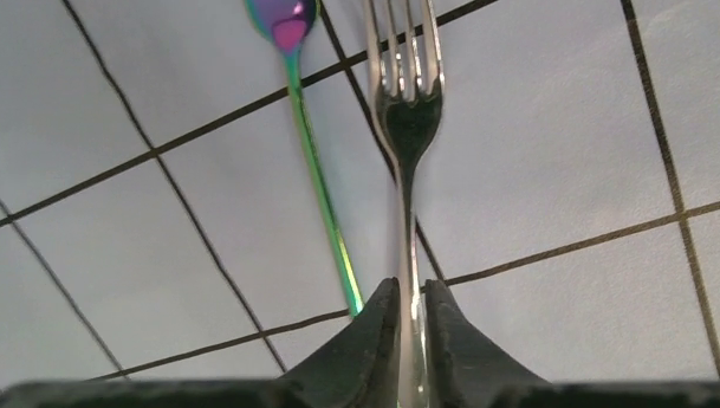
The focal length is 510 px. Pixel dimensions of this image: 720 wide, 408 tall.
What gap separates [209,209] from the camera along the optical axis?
7.87 inches

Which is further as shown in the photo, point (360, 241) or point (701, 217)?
point (360, 241)

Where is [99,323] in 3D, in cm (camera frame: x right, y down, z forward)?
(-11.6, 5.4, 24.0)

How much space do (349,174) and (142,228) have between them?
92 millimetres

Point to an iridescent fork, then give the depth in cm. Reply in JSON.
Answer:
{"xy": [296, 26], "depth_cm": 16.2}

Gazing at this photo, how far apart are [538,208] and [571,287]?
1.26 inches

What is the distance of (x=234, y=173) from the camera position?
0.19 m

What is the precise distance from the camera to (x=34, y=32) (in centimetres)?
19.3

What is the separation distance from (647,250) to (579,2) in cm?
8.0

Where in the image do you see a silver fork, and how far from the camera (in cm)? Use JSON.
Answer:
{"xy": [404, 98], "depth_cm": 15.9}

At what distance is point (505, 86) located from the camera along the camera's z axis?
5.98 inches

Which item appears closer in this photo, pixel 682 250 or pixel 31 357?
pixel 682 250

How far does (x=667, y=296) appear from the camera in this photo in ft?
0.52

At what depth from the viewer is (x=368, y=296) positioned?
0.633ft

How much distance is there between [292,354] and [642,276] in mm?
140

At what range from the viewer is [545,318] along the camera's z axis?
6.92 inches

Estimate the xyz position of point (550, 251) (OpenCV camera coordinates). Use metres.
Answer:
(0.065, 0.016, 0.166)

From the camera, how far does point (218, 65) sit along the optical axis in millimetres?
177

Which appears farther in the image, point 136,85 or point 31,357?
point 31,357
